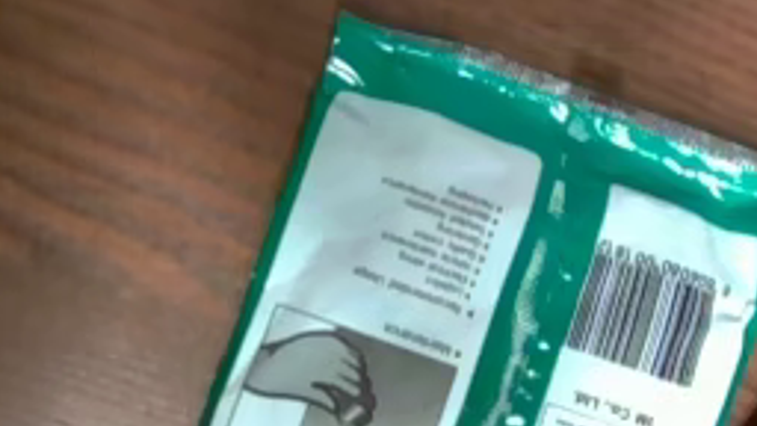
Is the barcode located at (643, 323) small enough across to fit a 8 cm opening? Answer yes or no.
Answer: Yes.
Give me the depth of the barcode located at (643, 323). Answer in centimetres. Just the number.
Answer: 25.9
